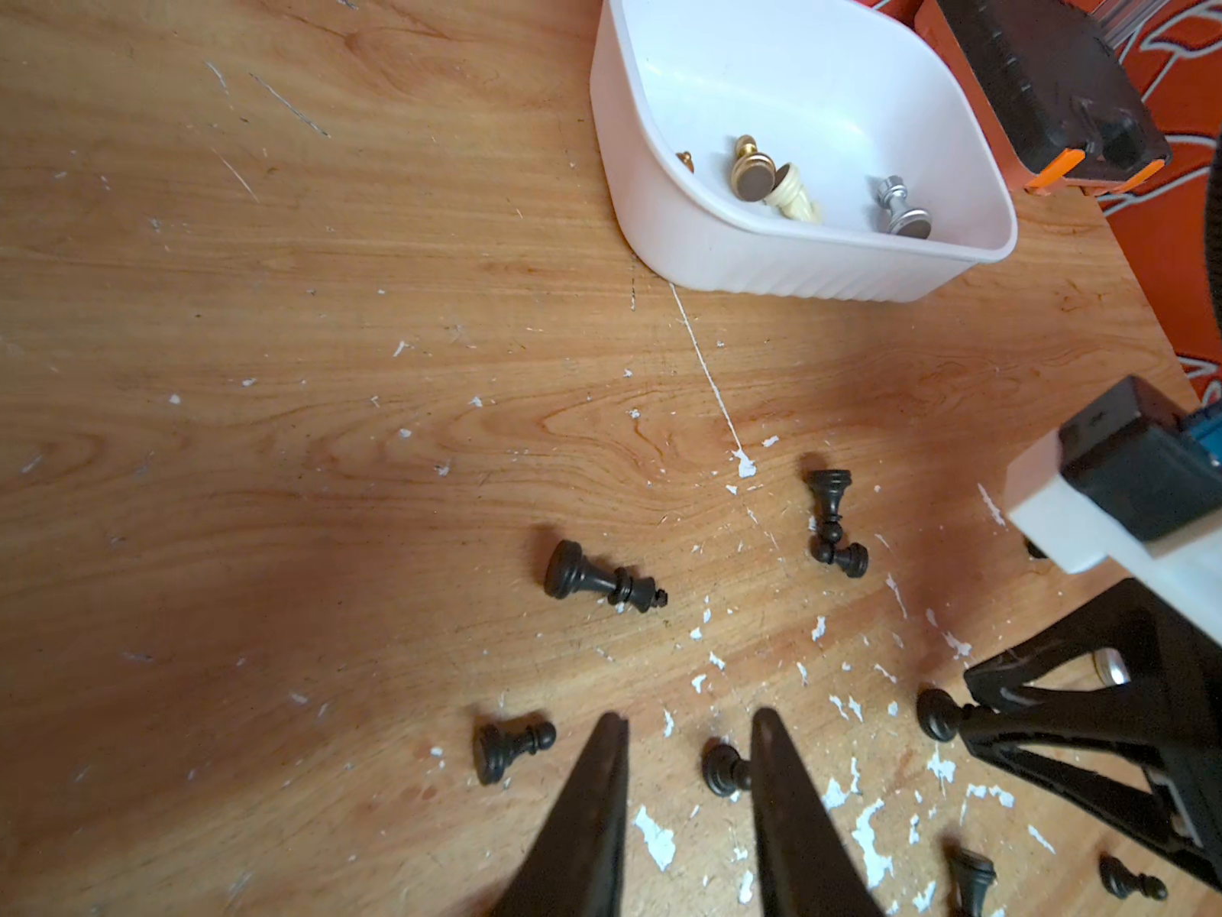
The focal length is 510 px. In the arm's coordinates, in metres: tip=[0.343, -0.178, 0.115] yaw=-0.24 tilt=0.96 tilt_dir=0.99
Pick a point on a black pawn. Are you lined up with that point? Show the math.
Black pawn: pixel (722, 770)
Spot straight below the gripper: (562, 712)
Error right in the picture ~ 0.057 m
Error up in the picture ~ -0.018 m
Picture right, in the arm's axes = (cos(yaw), sin(yaw)) = (cos(-0.24), sin(-0.24)) = (0.971, -0.238)
Picture up, in the arm's axes = (-sin(yaw), cos(yaw)) = (0.238, 0.971)
Move = error right * picture right + error up * picture up = 0.057 * (0.971, -0.238) + (-0.018) * (0.238, 0.971) = (0.051, -0.031) m
Target = tip + move = (0.343, -0.178) + (0.051, -0.031) = (0.394, -0.209) m
Distance to move = sqrt(0.051**2 + (-0.031)**2) = 0.060 m
Lined up (within 0.02 m)? 0.060 >= 0.02, so no
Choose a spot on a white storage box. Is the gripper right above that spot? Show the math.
White storage box: pixel (778, 262)
Spot straight below the gripper: (562, 712)
Error right in the picture ~ 0.073 m
Error up in the picture ~ 0.177 m
Picture right, in the arm's axes = (cos(yaw), sin(yaw)) = (cos(-0.24), sin(-0.24)) = (0.971, -0.238)
Picture up, in the arm's axes = (-sin(yaw), cos(yaw)) = (0.238, 0.971)
Move = error right * picture right + error up * picture up = 0.073 * (0.971, -0.238) + 0.177 * (0.238, 0.971) = (0.113, 0.154) m
Target = tip + move = (0.343, -0.178) + (0.113, 0.154) = (0.456, -0.024) m
Distance to move = sqrt(0.113**2 + 0.154**2) = 0.191 m
Lined up (within 0.02 m)? 0.191 >= 0.02, so no
